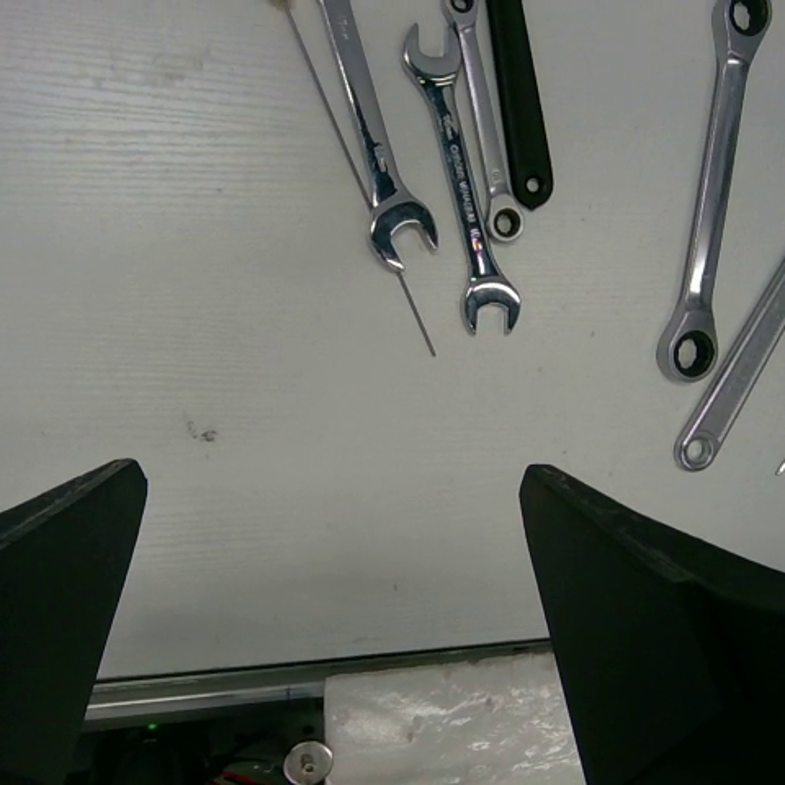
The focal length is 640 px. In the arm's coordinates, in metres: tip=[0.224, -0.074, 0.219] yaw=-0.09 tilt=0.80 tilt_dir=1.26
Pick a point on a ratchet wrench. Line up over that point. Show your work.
Ratchet wrench: at (686, 352)
Where the gripper would land: (264, 393)
Error right in the picture ≈ 0.258 m
Error up in the picture ≈ 0.023 m
Picture right, in the arm's axes = (cos(yaw), sin(yaw)) = (cos(-0.09), sin(-0.09)) = (0.996, -0.090)
Picture up, in the arm's axes = (-sin(yaw), cos(yaw)) = (0.090, 0.996)
Move = error right · picture right + error up · picture up = 0.258 · (0.996, -0.090) + 0.023 · (0.090, 0.996) = (0.259, 0.000) m
Target = tip + move = (0.224, -0.074) + (0.259, 0.000) = (0.483, -0.074) m
Distance to move = √(0.259² + 0.000²) = 0.259 m
Already lined up (within 0.02 m)? 0.259 ≥ 0.02, so no
